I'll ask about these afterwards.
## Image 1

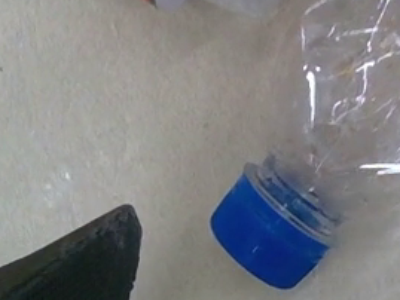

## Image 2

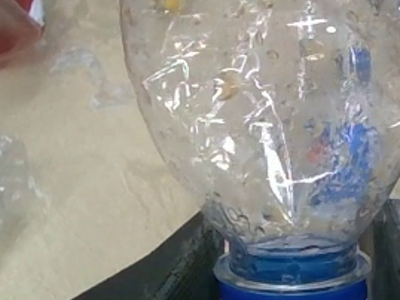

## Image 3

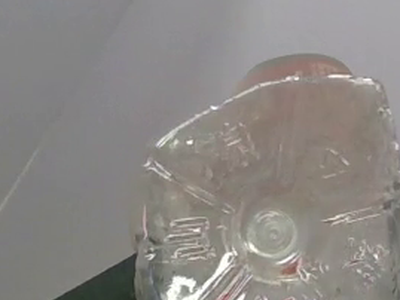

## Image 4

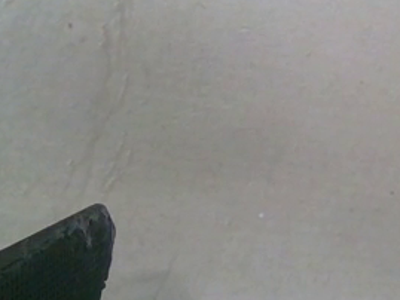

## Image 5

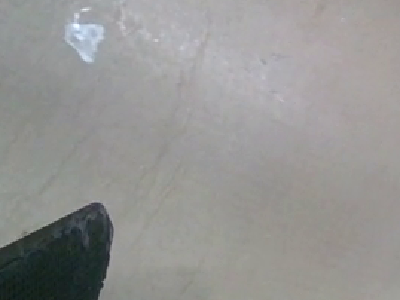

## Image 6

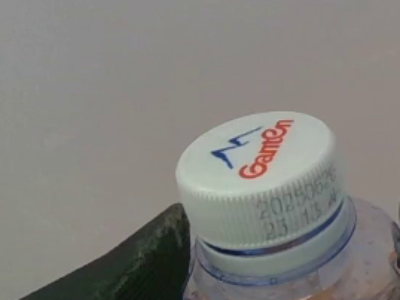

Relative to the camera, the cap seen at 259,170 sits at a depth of 12.8 cm.
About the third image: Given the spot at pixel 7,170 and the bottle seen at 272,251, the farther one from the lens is the spot at pixel 7,170.
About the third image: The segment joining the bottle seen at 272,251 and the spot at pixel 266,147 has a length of 1.5 cm.
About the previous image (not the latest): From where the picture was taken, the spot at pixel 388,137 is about 36.4 cm away.
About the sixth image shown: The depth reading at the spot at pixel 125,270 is 10.5 cm.
